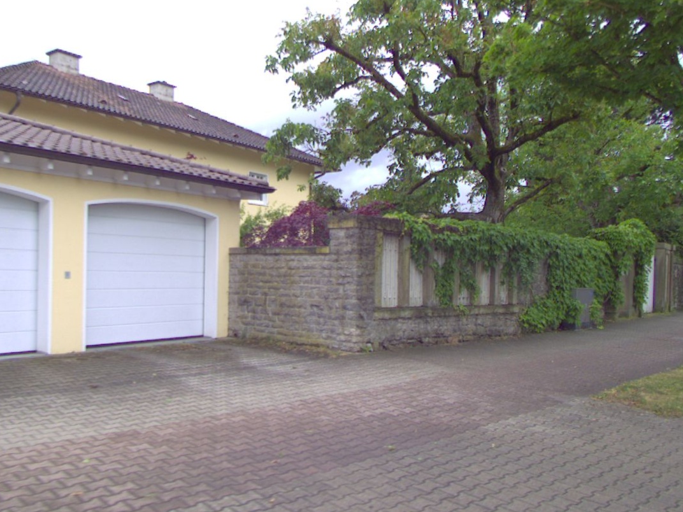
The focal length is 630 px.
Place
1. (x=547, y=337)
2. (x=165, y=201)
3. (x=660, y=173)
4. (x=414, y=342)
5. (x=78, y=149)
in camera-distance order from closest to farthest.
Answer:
(x=78, y=149)
(x=165, y=201)
(x=414, y=342)
(x=547, y=337)
(x=660, y=173)

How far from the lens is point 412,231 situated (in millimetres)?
11069

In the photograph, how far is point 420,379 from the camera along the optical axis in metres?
8.11

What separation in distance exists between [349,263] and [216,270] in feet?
8.83

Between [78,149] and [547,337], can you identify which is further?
[547,337]

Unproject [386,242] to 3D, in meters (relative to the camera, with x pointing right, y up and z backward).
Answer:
(0.74, 0.21, -10.83)

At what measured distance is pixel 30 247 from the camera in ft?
28.3

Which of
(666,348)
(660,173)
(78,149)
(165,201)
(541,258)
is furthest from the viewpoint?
(660,173)

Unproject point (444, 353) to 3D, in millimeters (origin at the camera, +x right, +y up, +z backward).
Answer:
(1628, -1510, -10384)

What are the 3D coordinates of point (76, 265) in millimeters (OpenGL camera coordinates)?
(-3874, -127, -8893)

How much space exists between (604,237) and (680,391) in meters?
10.7

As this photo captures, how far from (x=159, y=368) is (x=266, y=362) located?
1.50m

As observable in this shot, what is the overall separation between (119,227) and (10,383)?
3.86m

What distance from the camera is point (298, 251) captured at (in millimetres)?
10685

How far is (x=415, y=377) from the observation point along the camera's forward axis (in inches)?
325

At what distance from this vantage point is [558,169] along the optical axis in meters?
18.4

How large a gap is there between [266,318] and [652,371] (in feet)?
19.6

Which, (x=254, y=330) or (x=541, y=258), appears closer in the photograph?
(x=254, y=330)

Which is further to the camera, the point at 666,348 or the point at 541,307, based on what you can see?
the point at 541,307

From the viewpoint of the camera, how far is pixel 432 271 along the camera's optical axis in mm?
11638

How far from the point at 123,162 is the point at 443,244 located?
5872 mm

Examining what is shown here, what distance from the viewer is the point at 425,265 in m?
11.6

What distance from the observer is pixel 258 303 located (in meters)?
11.2
